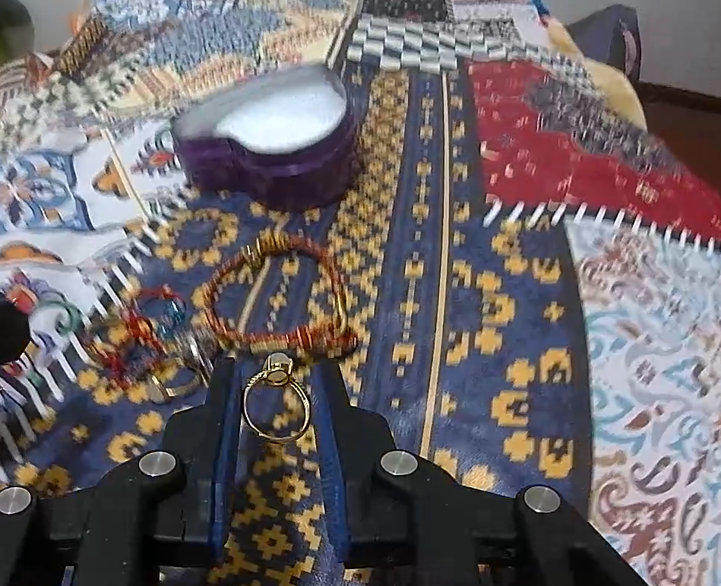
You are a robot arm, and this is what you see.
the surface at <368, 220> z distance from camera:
20.1 centimetres
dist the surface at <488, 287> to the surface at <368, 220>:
6.2 centimetres
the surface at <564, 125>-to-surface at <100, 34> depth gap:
25.1 centimetres
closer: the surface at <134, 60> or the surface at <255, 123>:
the surface at <255, 123>
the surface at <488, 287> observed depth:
16.8 centimetres
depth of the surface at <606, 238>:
18.0 centimetres
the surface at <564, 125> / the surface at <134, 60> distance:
34.2 centimetres
